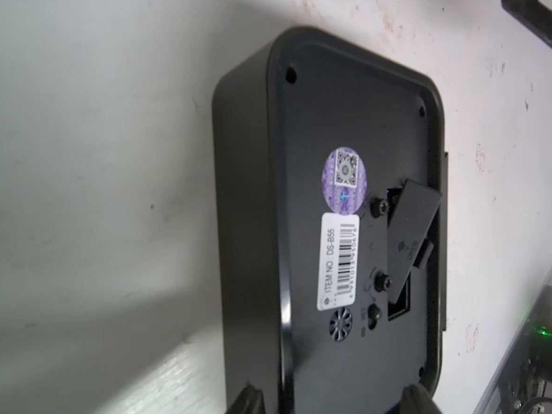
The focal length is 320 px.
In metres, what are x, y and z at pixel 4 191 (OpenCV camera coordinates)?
(-0.066, -0.003, 0.094)

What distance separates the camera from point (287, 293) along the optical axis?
9.3 cm

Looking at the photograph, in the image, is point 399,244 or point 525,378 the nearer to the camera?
point 399,244

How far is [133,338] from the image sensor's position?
111mm

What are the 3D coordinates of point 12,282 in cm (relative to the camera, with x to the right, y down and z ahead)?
(-6.6, 1.9, 9.5)

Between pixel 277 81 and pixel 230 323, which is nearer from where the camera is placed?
pixel 277 81

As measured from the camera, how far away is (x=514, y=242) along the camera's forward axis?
0.312 meters

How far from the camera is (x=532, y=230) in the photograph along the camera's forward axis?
1.153 feet

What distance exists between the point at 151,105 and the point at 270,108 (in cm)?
4.2

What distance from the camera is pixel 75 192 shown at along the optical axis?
0.334ft

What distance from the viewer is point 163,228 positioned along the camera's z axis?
4.50 inches

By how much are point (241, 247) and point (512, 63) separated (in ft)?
1.145

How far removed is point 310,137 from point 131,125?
55 millimetres

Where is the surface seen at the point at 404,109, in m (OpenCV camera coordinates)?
(0.055, -0.039, 0.129)

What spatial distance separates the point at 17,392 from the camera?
0.096 meters

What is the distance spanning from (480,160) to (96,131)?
277mm

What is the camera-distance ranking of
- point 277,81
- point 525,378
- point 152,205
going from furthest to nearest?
point 525,378
point 152,205
point 277,81

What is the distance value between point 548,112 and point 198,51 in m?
0.480

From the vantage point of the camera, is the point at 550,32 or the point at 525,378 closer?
the point at 550,32

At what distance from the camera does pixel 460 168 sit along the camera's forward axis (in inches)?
9.17

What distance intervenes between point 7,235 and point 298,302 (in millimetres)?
77

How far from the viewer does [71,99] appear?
0.101m

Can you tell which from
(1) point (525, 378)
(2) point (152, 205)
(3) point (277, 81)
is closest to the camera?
(3) point (277, 81)
